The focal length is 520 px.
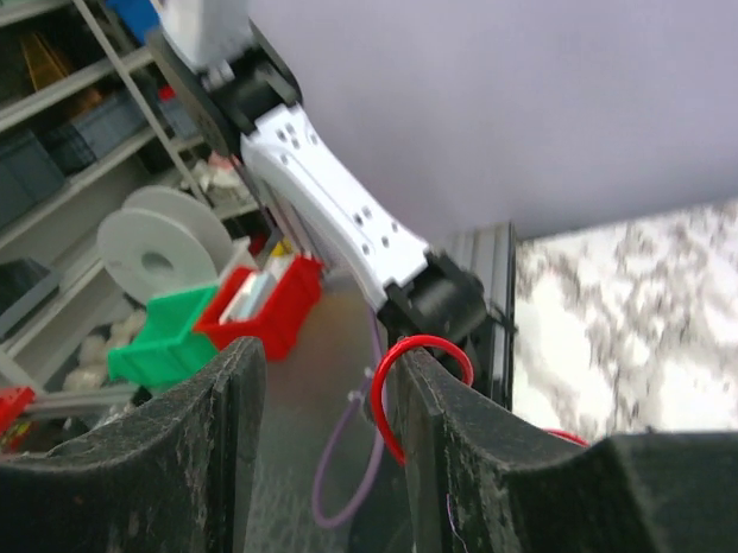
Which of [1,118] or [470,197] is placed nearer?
[470,197]

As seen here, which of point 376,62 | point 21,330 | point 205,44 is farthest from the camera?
point 21,330

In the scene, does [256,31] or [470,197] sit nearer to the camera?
[256,31]

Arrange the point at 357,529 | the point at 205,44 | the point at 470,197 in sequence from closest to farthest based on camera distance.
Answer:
the point at 205,44 → the point at 357,529 → the point at 470,197

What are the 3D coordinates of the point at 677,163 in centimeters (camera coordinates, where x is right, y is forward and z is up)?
(36.4, 62.1, 13.4)

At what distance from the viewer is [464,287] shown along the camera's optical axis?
43.8 cm

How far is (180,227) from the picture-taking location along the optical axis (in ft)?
2.386

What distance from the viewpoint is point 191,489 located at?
3.32 inches

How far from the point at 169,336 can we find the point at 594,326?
59.6 centimetres

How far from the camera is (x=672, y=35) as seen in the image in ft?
1.799

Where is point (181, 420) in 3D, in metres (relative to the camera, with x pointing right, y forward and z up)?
(-0.031, 0.083, -0.024)

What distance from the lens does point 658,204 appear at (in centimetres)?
65.4

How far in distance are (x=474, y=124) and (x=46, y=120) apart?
210.2 centimetres

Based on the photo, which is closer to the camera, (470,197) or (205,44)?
(205,44)

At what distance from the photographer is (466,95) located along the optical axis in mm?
634

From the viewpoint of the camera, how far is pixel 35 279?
1.795 meters

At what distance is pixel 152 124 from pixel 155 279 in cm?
184.6

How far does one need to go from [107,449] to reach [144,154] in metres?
2.877

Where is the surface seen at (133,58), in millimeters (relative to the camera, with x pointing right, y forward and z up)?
(-1041, 2229, 964)

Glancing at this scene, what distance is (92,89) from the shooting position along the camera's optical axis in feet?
7.518

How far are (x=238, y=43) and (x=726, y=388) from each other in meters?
0.487

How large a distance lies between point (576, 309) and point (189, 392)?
1.696ft

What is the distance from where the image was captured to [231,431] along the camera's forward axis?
0.110 m
